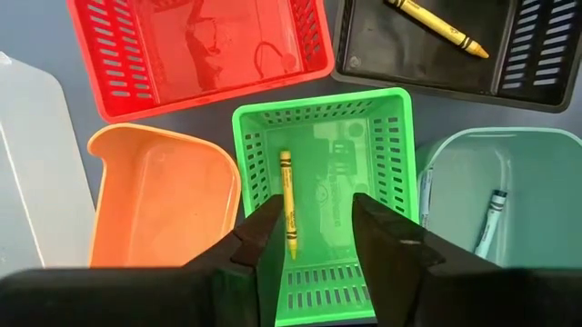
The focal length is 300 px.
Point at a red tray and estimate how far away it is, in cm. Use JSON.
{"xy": [180, 54], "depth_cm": 23.4}
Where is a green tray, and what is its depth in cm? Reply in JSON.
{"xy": [344, 132], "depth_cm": 24.1}
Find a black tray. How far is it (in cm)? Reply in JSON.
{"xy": [393, 54], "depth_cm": 23.2}
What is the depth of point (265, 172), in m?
0.238
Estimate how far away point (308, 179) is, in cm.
24.6
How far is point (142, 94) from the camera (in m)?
0.223
